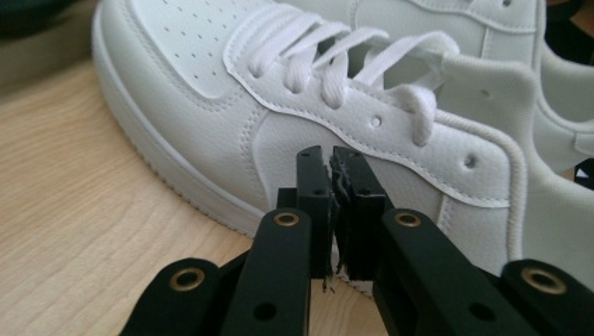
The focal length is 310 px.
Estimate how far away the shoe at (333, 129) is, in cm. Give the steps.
True span ≈ 17.1 cm
Endpoints: (104, 93), (523, 159)
Span in the image = √((523 − 104)² + (159 − 93)²) = 424 px
Distance from the camera = focal length × true span / span in the image = 310 × 17.1 / 424 = 12.5 cm
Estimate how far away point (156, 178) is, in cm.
15.3
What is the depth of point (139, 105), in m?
0.131
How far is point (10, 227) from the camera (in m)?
0.123
